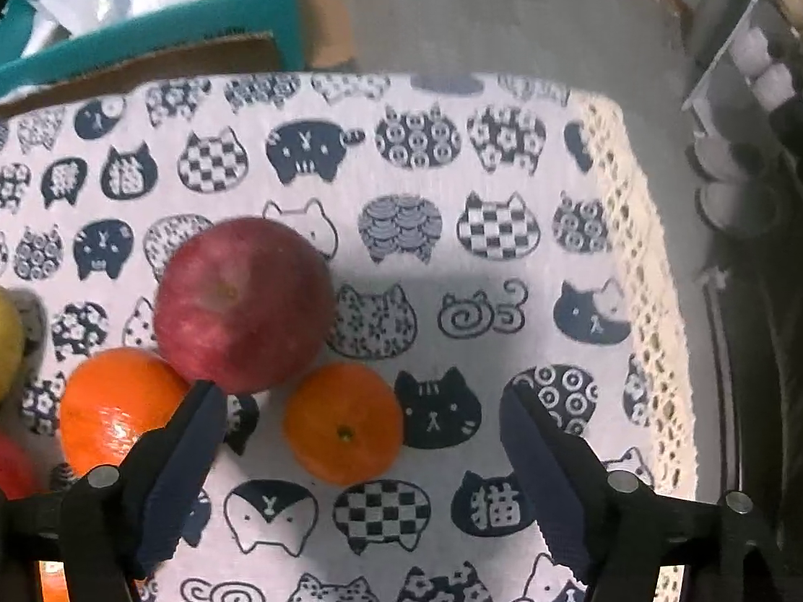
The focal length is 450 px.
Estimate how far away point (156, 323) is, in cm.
15.6
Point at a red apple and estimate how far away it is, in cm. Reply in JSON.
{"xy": [242, 315], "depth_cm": 14.6}
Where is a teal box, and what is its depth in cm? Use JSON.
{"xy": [263, 6], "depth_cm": 33.0}
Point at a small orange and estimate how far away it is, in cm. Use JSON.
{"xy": [343, 416], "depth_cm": 15.0}
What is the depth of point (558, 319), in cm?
18.5
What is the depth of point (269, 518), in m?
0.171
